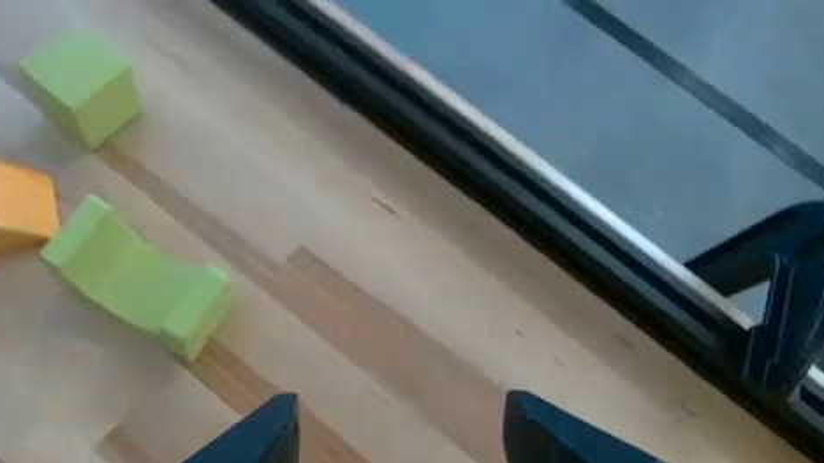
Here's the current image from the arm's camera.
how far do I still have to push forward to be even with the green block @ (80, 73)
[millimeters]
144 mm.

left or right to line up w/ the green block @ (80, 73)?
Left.

